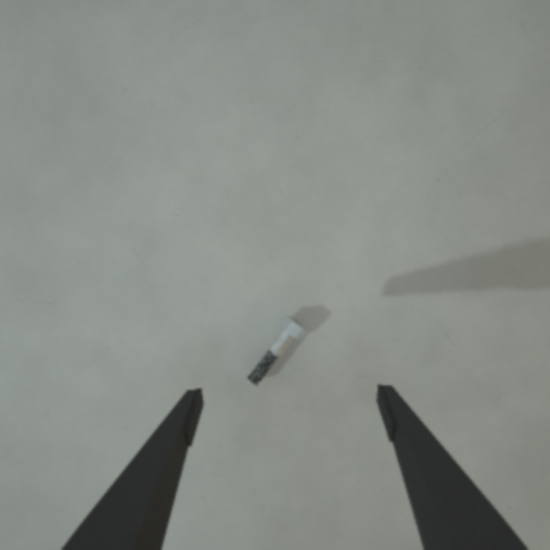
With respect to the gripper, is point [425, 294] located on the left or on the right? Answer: For point [425, 294], it's right.
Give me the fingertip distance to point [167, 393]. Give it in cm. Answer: Point [167, 393] is 9.6 centimetres away.
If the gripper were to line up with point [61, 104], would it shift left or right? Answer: From what I can see, left.
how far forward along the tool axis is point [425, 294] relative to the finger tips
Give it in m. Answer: Around 0.077 metres to go.
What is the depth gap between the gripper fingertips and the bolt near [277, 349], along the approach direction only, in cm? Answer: About 5.4 centimetres along the axis.
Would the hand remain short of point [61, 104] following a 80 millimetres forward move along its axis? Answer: Yes.
